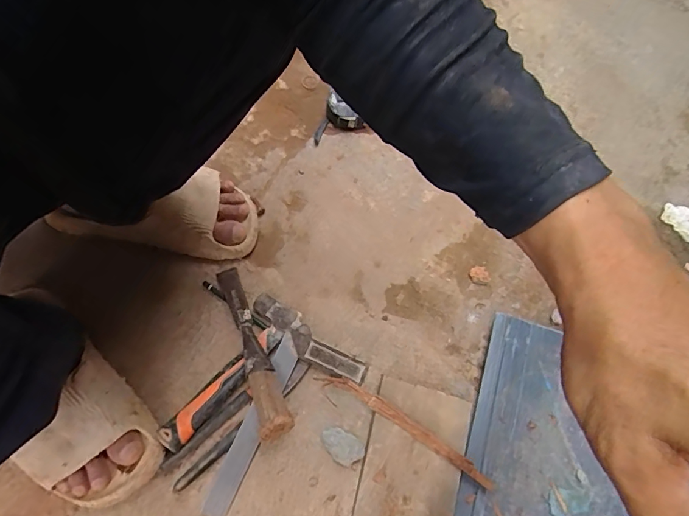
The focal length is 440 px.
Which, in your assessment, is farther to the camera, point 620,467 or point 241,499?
point 241,499

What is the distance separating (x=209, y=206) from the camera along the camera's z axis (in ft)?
1.989

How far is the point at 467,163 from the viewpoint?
21.3 cm

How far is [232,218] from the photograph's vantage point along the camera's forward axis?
0.631 m

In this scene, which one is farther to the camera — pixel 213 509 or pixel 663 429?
pixel 213 509

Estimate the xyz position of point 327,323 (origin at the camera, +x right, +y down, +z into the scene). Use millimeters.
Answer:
(-24, 89, 604)

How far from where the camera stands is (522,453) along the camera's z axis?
529 mm

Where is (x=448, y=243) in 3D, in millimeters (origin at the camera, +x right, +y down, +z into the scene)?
(155, -22, 660)

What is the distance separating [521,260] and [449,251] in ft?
0.356

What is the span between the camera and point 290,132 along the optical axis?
0.719m

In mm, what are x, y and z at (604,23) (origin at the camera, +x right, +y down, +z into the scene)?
(510, -461, 873)

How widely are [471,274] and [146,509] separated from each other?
50.1 centimetres

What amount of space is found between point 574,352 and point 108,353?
540 millimetres

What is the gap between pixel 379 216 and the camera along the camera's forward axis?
668 millimetres

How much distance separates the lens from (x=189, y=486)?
1.672 ft

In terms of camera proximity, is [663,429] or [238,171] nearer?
[663,429]

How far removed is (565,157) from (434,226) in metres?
0.479

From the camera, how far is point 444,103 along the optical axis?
21.0 cm

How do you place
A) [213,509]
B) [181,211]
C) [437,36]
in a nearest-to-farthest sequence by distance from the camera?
[437,36] < [213,509] < [181,211]

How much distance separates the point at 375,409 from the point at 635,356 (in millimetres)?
388

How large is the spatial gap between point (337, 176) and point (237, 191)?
0.506 feet

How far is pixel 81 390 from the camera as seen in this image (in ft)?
1.582

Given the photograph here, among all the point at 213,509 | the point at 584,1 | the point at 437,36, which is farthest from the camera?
the point at 584,1
